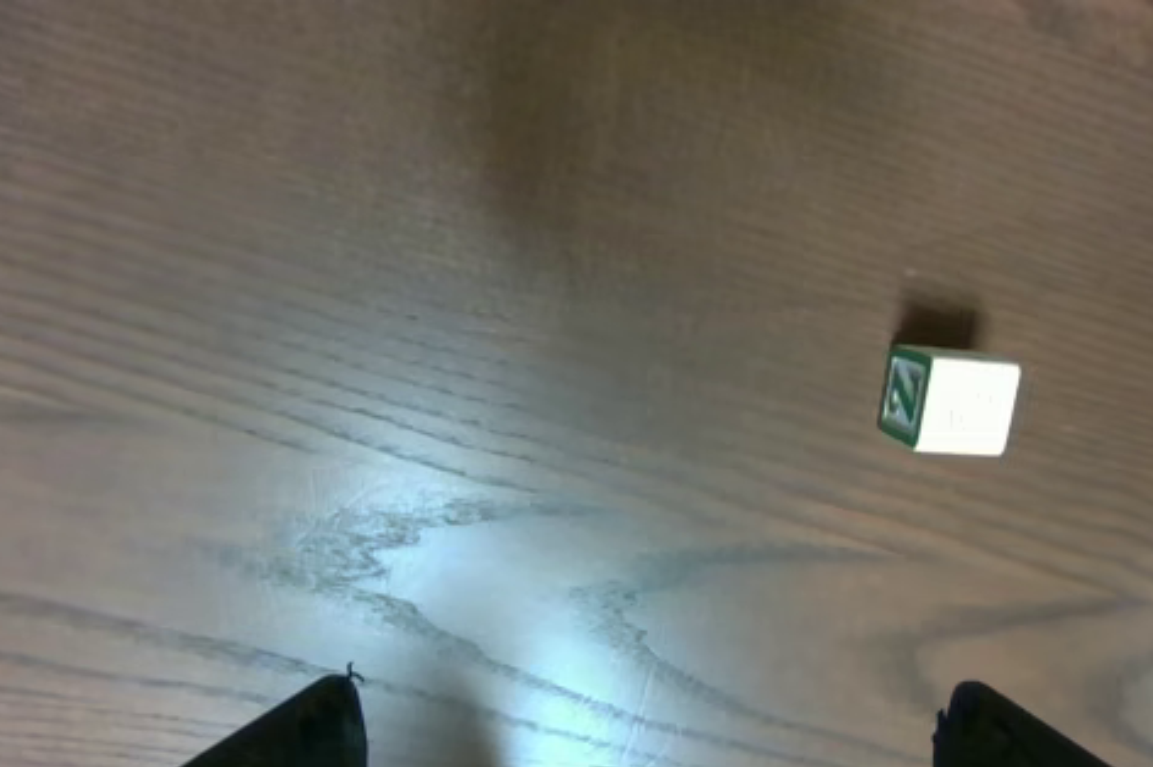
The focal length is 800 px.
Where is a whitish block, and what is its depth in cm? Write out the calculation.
Pixel: (949, 399)
Edges: (885, 392), (1013, 413)
Size in the image = sqrt((1013 - 885)^2 + (413 - 392)^2) = 130 px
True size: about 3.9 cm
Distance from the camera = focal length * true size / size in the image = 800 * 3.9 / 130 = 24.0 cm
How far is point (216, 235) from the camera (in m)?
0.23
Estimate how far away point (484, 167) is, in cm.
23.4
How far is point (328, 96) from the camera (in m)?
0.22
